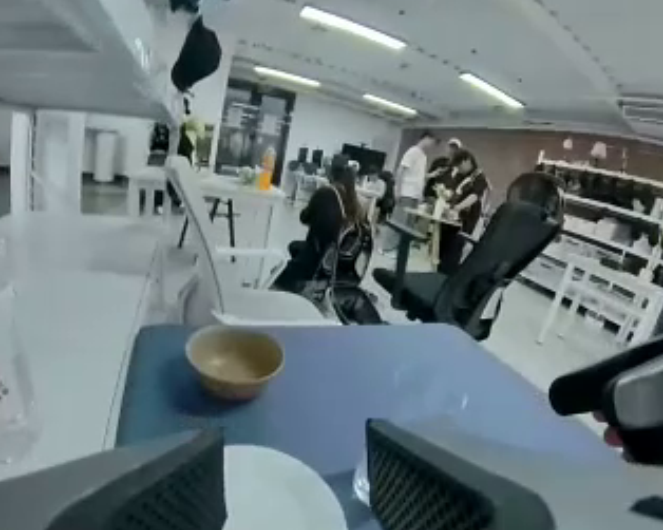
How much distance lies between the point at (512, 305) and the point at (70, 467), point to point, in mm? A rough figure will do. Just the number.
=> 3995
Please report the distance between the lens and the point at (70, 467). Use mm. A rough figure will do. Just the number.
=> 58
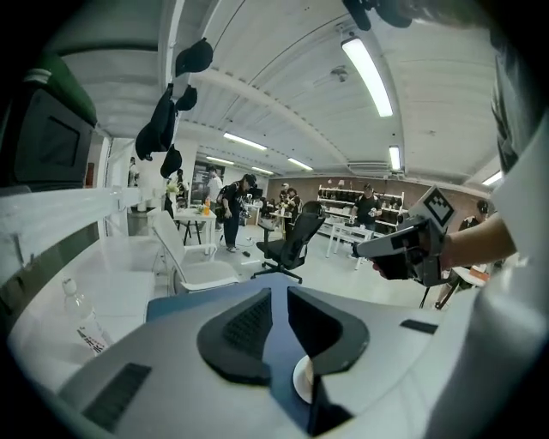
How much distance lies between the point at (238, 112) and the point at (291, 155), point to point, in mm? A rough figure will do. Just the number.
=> 2523
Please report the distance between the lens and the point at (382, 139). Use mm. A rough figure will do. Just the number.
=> 2100
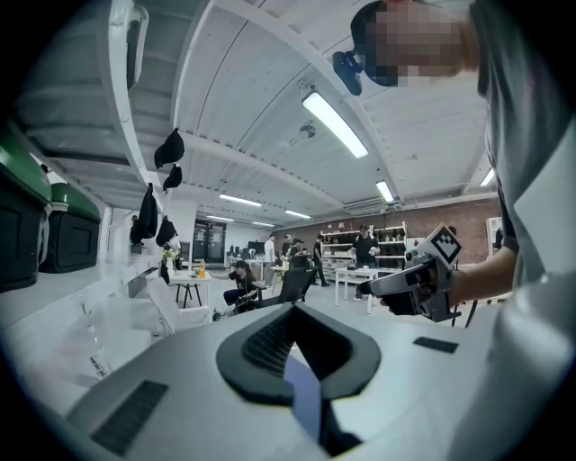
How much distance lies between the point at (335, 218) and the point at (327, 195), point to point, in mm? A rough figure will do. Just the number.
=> 1385
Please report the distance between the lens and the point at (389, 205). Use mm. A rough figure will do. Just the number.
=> 3599
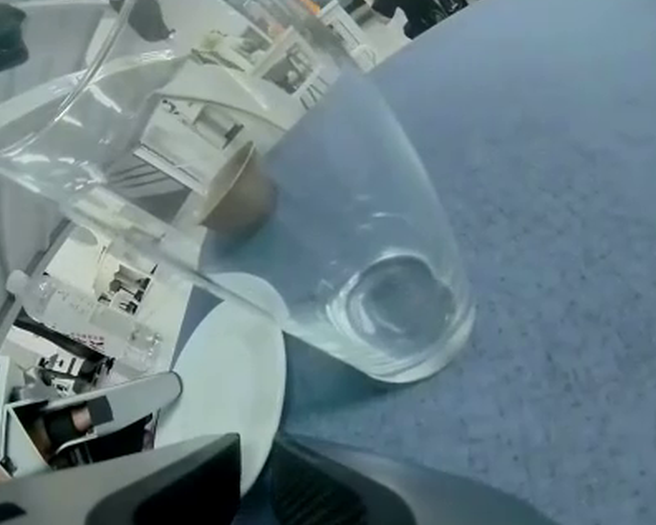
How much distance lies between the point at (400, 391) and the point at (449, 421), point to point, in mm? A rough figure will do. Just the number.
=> 20
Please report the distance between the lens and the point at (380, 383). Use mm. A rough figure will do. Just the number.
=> 86
